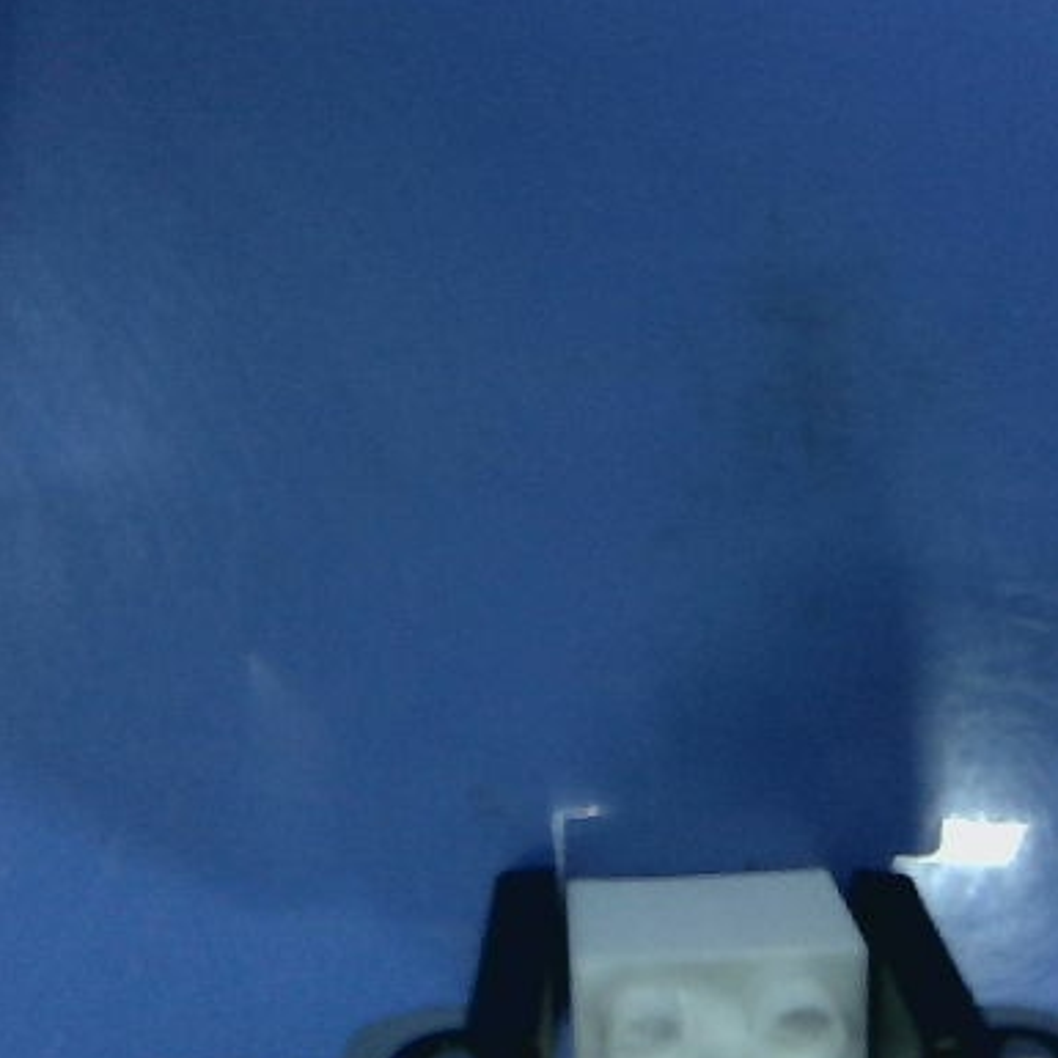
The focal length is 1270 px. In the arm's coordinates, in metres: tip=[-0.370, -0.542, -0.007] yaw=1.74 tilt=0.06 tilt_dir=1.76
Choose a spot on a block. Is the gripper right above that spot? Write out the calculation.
Block: at (715, 982)
Spot straight below the gripper: (714, 930)
Offset right in the picture ~ -0.003 m
Offset up in the picture ~ 0.007 m (measured in the arm's xy plane; from this camera angle, the point appears below the landing spot)
Picture right, in the arm's axes = (cos(yaw), sin(yaw)) = (cos(1.74), sin(1.74)) = (-0.168, 0.986)
Picture up, in the arm's axes = (-sin(yaw), cos(yaw)) = (-0.986, -0.168)
Move = offset right * picture right + offset up * picture up = -0.003 * (-0.168, 0.986) + 0.007 * (-0.986, -0.168) = (-0.006, -0.004) m
Target = tip + move = (-0.370, -0.542) + (-0.006, -0.004) = (-0.376, -0.546) m
Distance to move = sqrt((-0.006)**2 + (-0.004)**2) = 0.007 m
Lined up (within 0.02 m)? 0.007 < 0.02, so yes
